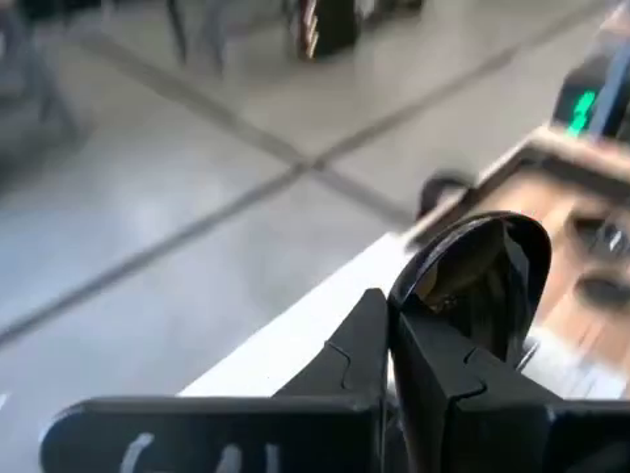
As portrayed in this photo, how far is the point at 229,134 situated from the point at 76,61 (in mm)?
2147

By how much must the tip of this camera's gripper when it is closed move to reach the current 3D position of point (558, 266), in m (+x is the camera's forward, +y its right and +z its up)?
(0.466, 0.327, -0.022)

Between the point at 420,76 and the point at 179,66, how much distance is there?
2.102 metres

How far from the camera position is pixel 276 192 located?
237.4 cm

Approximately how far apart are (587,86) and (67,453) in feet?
7.471

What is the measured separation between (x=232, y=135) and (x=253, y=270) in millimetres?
1271

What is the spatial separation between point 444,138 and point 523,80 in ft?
3.786

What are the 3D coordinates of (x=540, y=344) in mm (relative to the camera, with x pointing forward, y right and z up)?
(312, 174, -84)

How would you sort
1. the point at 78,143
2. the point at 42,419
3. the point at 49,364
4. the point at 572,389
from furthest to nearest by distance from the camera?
1. the point at 78,143
2. the point at 49,364
3. the point at 42,419
4. the point at 572,389

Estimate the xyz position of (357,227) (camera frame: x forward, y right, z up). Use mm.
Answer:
(2092, 215, 42)

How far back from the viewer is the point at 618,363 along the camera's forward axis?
45.7 centimetres

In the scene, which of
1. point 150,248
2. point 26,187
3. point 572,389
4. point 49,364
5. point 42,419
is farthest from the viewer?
point 26,187

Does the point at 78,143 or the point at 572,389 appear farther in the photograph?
the point at 78,143

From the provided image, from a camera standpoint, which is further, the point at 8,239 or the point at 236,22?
the point at 236,22

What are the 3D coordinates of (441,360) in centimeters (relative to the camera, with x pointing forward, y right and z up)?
(6.7, 2.1, -2.0)

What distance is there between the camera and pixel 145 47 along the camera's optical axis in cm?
422.6

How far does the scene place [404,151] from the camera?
258.7 cm

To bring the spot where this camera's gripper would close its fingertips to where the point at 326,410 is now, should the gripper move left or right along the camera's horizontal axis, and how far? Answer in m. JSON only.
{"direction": "left", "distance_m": 0.020}

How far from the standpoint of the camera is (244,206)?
7.516 feet

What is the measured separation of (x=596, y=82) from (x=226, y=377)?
2133mm

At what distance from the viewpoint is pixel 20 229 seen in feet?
7.497

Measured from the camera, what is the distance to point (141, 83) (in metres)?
3.614

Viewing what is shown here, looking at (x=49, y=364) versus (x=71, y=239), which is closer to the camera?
(x=49, y=364)

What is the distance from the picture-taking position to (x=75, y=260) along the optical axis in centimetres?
207.9

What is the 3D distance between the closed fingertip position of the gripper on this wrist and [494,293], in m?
0.031

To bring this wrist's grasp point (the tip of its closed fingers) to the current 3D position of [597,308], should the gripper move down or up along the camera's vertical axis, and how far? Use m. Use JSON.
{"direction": "down", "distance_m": 0.073}

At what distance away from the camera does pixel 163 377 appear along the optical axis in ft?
5.175
